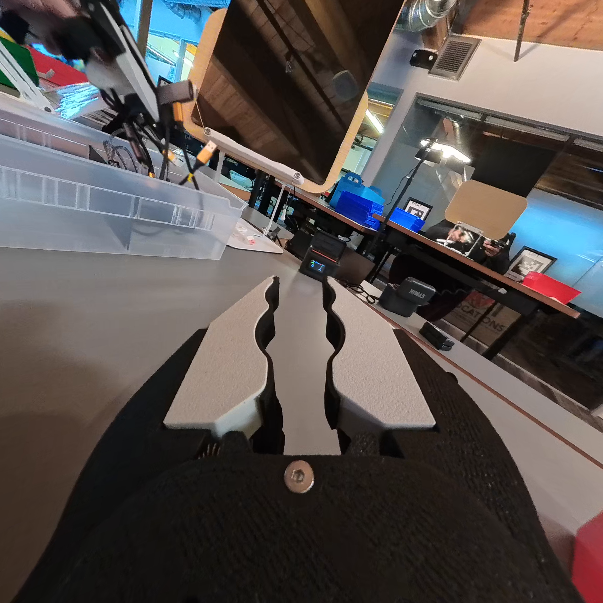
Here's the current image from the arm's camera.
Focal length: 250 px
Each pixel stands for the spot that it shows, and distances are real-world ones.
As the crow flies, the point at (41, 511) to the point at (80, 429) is 1.5 inches.
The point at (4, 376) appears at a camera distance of 5.9 inches.
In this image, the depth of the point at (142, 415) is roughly 2.6 inches.
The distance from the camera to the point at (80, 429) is 5.7 inches.
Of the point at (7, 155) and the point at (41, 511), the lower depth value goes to the point at (41, 511).
